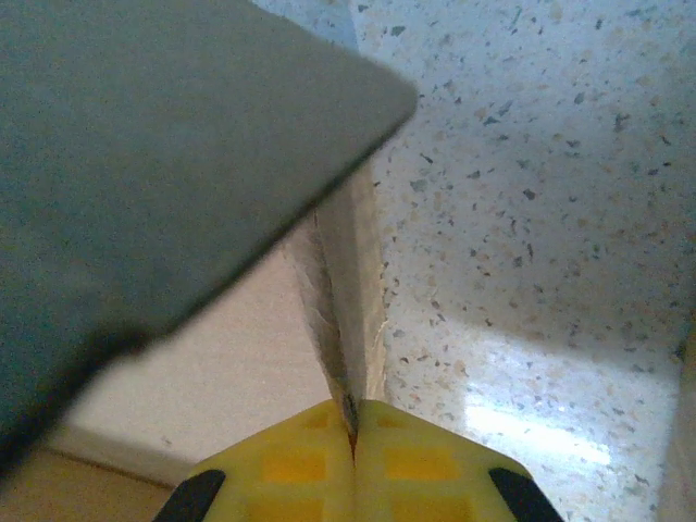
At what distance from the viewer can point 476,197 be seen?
0.351 ft

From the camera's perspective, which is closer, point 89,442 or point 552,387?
point 552,387

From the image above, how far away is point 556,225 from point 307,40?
0.269 feet

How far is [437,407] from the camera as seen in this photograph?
0.12m

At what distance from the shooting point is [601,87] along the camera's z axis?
9.0 cm

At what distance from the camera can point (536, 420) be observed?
0.368 feet

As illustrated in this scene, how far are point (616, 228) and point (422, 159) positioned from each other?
4.8 cm

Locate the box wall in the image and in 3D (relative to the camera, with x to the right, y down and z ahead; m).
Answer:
(348, 283), at (0.000, 0.005, 0.127)

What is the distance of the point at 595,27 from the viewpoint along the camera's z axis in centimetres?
8.8

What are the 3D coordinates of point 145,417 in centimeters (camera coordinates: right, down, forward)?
(-9.4, 6.9, 19.3)

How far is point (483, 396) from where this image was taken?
0.12 m

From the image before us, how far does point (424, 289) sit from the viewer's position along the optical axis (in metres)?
0.12

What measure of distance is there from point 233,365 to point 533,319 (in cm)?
10.7

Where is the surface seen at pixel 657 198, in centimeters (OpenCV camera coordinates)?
(6.6, -1.4, 9.0)

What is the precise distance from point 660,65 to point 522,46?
2.7 centimetres

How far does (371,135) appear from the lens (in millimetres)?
112

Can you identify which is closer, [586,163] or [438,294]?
[586,163]

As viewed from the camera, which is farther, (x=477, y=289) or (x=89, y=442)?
(x=89, y=442)
